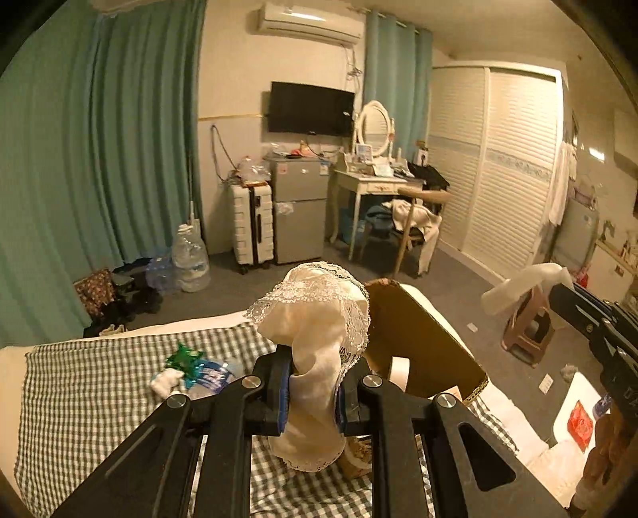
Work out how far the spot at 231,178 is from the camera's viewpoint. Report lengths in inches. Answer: The camera is 67.3 inches from the spot at 231,178.
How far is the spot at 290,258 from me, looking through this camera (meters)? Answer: 1.927 meters or so.
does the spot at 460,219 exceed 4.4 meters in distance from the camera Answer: no
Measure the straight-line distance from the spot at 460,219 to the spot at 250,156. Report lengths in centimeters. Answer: That's roughly 201.7 centimeters.
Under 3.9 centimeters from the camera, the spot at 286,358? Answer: no
